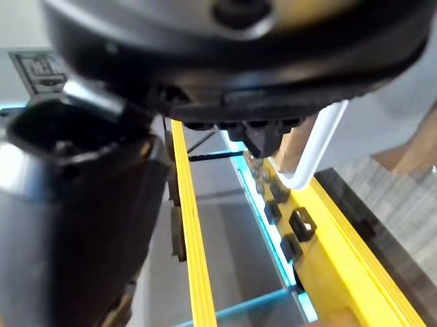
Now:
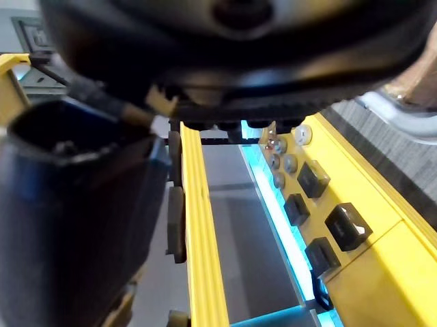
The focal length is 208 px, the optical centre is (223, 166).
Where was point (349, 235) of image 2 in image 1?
[302, 230]
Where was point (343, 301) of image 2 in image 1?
[308, 281]
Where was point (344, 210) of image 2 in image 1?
[298, 212]
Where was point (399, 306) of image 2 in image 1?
[335, 278]
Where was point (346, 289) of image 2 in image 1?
[308, 271]
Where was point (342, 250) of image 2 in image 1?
[302, 242]
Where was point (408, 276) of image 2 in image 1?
[337, 257]
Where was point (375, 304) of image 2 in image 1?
[324, 279]
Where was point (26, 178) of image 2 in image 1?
on the gripper
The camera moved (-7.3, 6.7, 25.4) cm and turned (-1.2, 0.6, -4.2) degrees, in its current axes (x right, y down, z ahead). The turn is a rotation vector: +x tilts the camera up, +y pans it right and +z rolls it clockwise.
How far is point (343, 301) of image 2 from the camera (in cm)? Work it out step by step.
Match in image 1: (308, 281)
Lens distortion: small
With the camera's turn undone = (308, 281) rotated by (1.2, -0.6, 4.2) degrees = (296, 281)
Disparity in x = 296 - 343 = -47 px
Pixels from centre = 296 - 223 = 73 px
Depth = (focal length · move right - pixels from centre · move ahead) / disparity = (208 · (-7.3) - 73 · 25.4) / (-47) = (-1518.4 - 1854.2) / (-47) = -3372.6 / (-47) = 71.8 cm
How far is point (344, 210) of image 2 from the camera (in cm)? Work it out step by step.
Match in image 1: (298, 212)
Lens distortion: small
With the camera's turn undone = (298, 212) rotated by (1.2, -0.6, 4.2) degrees = (292, 213)
Disparity in x = 292 - 344 = -52 px
Pixels from centre = 292 - 223 = 69 px
Depth = (focal length · move right - pixels from centre · move ahead) / disparity = (208 · (-7.3) - 69 · 25.4) / (-52) = (-1518.4 - 1752.6) / (-52) = -3271 / (-52) = 62.9 cm
